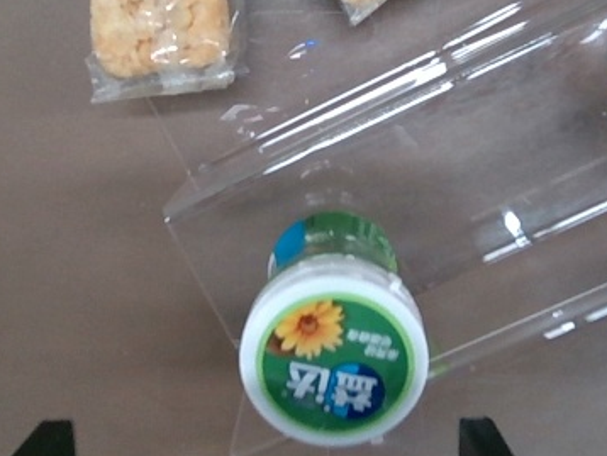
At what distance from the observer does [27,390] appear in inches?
15.32

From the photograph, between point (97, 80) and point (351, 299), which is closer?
point (351, 299)

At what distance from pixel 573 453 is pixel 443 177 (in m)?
0.140

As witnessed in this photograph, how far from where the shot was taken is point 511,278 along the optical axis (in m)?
0.361

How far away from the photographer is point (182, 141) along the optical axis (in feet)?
1.136

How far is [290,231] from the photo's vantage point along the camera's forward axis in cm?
25.9

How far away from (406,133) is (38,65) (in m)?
0.195

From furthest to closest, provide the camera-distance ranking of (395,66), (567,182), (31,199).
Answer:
1. (31,199)
2. (395,66)
3. (567,182)

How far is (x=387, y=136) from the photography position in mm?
305

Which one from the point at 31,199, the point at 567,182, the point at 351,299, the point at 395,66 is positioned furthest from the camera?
the point at 31,199

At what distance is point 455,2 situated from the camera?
320mm

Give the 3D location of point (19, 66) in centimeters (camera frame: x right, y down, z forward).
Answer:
(-14.9, -8.5, 34.1)

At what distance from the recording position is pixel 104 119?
1.135 ft

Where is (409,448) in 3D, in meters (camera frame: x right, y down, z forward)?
(0.036, 0.074, 0.222)

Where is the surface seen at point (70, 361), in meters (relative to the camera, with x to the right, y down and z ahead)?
(-0.135, 0.077, 0.383)

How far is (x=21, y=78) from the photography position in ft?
1.122

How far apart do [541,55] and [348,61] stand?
0.313ft

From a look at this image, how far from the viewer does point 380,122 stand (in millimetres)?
302

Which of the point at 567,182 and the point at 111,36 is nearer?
the point at 111,36

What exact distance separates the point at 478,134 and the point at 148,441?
0.260 metres

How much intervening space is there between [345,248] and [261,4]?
169 millimetres

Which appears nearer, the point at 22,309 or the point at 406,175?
the point at 406,175

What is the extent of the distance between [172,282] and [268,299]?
191 millimetres
